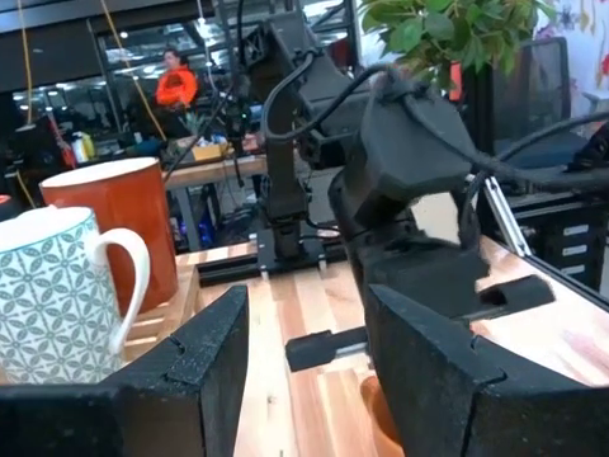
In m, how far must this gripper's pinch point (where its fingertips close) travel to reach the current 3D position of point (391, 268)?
0.16

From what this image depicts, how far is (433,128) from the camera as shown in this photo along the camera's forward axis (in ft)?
0.85

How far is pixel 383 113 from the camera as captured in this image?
0.26 m

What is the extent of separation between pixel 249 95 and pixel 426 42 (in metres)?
0.27

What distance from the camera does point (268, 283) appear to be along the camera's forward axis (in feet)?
2.60

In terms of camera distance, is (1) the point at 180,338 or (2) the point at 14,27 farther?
(2) the point at 14,27

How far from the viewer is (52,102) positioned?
440.4cm

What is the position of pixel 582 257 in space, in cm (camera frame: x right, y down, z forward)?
(59.9, 6.2, 93.3)

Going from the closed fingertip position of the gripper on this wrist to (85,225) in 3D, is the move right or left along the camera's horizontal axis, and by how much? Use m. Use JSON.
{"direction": "left", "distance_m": 0.132}

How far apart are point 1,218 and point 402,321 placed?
371 mm

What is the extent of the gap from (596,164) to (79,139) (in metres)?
4.96

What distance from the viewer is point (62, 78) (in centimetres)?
437.2

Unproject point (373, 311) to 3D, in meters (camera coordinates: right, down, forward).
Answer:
(0.016, 0.020, 0.101)

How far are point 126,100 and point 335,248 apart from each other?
456.0 centimetres

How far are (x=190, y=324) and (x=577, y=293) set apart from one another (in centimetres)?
69.0

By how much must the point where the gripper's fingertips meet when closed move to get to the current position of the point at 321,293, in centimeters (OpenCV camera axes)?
(2.7, 9.4, 61.4)

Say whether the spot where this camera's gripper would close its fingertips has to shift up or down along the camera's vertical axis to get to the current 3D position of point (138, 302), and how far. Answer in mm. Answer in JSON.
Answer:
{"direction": "down", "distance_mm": 28}

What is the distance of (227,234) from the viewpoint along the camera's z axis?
10.810 ft

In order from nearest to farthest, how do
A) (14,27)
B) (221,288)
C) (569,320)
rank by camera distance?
1. (569,320)
2. (221,288)
3. (14,27)

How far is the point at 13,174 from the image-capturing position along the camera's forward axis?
443.9 centimetres

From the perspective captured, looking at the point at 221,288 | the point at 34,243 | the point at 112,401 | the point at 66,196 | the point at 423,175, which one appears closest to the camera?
the point at 112,401

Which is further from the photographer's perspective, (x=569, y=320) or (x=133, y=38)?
(x=133, y=38)

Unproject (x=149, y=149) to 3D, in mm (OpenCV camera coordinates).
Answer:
(-1865, -950, 4776)

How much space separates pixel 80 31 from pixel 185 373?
5373mm

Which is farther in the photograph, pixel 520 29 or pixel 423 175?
pixel 520 29

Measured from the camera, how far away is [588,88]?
364.0 cm

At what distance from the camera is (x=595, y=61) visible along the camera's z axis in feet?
11.67
